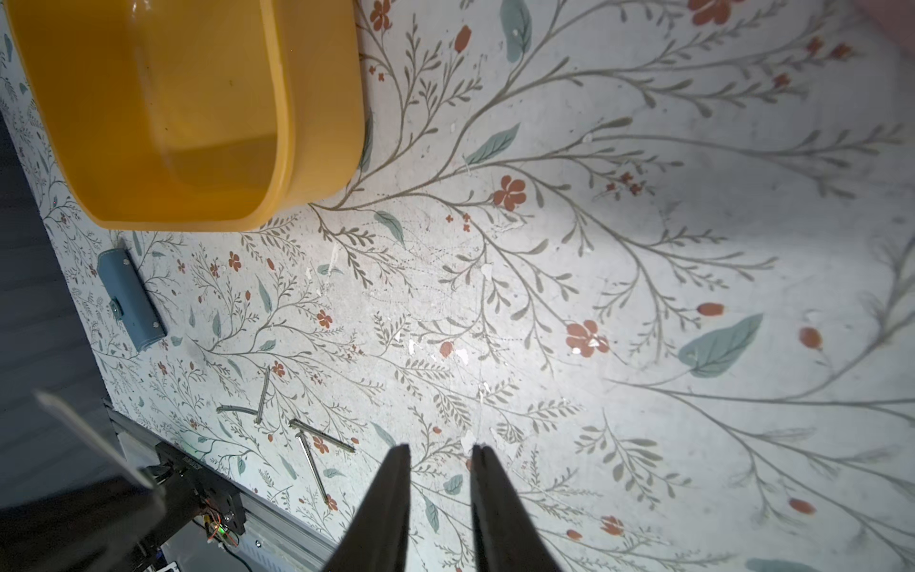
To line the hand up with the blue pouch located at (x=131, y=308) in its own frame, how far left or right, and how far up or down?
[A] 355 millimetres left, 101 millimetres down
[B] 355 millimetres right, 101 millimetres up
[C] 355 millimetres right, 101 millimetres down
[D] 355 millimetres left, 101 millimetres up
A
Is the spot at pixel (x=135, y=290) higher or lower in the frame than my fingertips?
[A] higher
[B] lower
A
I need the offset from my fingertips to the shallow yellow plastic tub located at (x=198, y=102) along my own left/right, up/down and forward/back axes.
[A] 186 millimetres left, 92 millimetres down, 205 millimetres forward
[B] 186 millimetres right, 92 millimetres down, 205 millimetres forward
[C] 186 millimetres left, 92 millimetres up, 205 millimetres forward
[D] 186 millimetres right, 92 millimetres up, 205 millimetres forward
C
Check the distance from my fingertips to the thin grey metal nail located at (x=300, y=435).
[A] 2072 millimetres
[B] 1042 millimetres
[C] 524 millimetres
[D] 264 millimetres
D
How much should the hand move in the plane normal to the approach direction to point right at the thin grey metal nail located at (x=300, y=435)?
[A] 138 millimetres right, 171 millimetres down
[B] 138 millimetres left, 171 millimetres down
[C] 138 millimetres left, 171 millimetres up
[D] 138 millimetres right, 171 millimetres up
B
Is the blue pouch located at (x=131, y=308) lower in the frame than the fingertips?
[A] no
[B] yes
A
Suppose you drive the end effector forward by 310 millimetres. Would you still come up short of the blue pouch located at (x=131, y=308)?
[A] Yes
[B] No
B
